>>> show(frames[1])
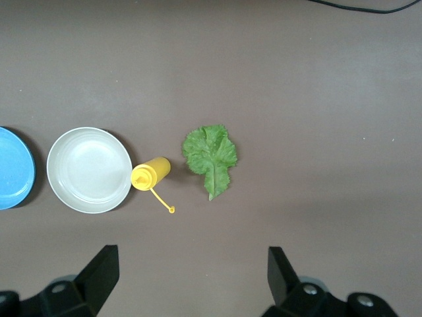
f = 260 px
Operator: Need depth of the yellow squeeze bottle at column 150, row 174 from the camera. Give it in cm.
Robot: 44.6 centimeters
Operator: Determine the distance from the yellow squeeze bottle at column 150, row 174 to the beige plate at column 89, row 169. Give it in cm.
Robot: 23.2 centimeters
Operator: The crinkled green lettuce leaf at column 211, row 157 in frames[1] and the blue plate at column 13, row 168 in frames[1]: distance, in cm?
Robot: 46.2 centimeters
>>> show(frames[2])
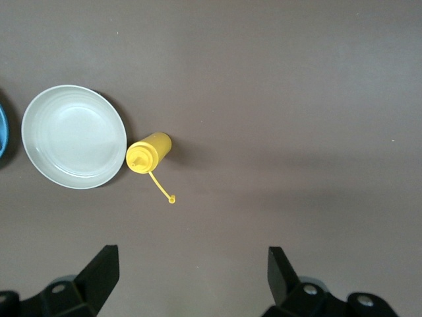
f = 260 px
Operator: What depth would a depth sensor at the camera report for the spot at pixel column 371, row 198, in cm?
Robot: 53.5 centimeters
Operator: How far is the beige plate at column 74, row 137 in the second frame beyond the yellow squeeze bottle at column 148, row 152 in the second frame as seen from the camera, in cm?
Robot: 13.9 centimeters
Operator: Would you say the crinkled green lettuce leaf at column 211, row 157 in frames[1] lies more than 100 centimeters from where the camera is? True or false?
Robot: false
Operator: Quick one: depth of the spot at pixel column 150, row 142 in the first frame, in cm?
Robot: 58.7 centimeters
